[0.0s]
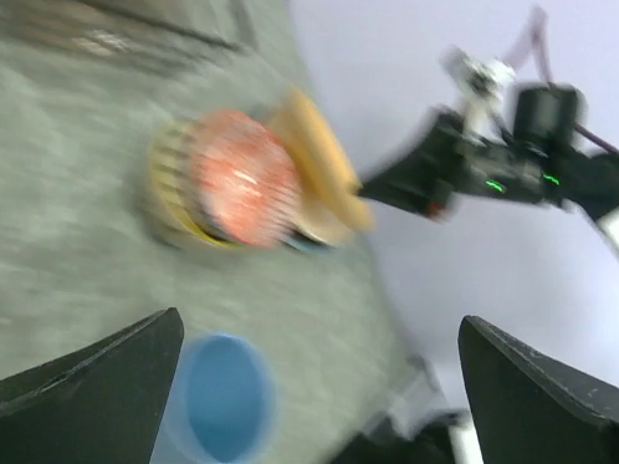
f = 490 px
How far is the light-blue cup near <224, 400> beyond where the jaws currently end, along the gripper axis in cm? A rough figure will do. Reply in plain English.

Something like 7 centimetres.

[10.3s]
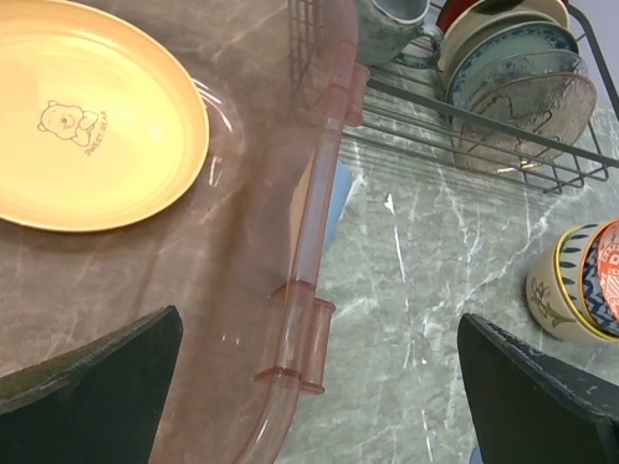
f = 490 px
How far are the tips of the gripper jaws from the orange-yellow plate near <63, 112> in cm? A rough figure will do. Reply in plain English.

Around 33 centimetres, I'd say.

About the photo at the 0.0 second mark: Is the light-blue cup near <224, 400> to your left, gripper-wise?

Yes

